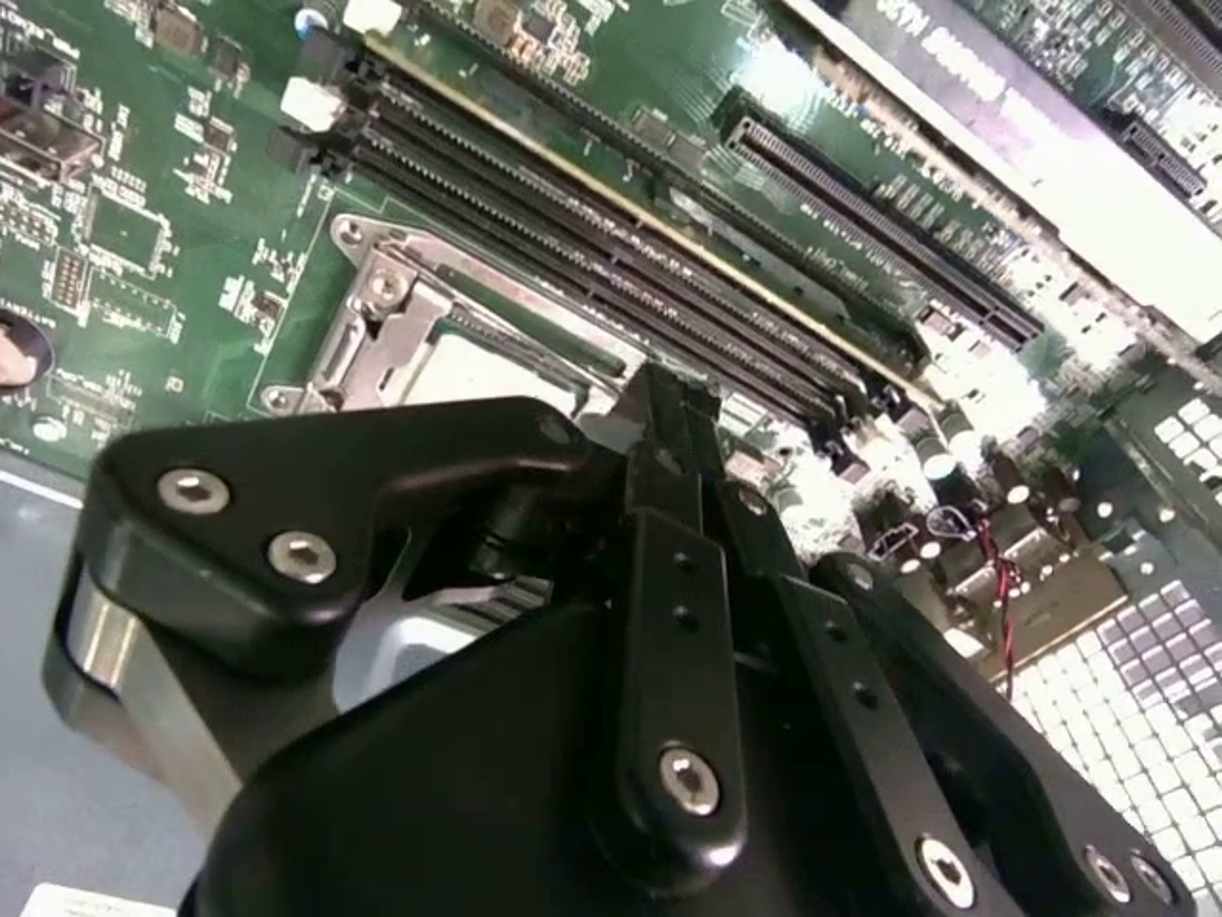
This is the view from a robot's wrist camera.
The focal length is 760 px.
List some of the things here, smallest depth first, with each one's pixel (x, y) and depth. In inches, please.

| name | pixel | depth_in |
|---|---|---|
| black expansion slot | [1154, 153] | 5.9 |
| black expansion slot | [804, 172] | 6.0 |
| black RAM slot | [499, 235] | 6.6 |
| black expansion slot | [587, 247] | 6.7 |
| black RAM slot | [648, 258] | 6.9 |
| black expansion slot | [902, 348] | 6.9 |
| green motherboard | [186, 274] | 7.2 |
| red and black wire | [1009, 575] | 8.7 |

